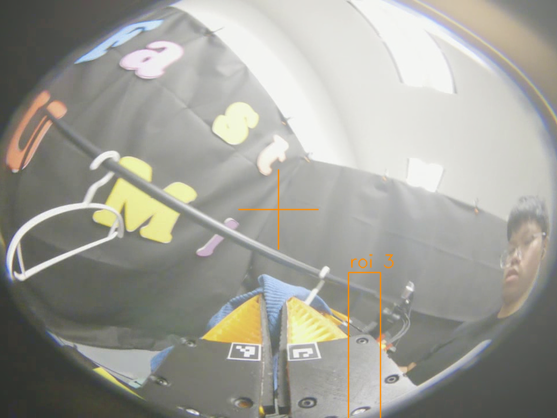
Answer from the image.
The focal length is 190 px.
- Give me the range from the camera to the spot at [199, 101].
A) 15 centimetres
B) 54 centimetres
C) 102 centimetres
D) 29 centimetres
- B)
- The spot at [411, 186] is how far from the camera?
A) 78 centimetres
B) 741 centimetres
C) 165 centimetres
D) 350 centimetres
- A)
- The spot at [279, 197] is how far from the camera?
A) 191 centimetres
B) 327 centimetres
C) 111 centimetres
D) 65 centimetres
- C)
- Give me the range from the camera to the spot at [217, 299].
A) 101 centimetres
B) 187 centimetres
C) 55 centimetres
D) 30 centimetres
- A)
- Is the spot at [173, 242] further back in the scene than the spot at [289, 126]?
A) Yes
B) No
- B)
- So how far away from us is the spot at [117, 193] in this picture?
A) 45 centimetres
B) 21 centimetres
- A)
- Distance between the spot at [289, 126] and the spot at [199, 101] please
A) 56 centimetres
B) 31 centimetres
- A)
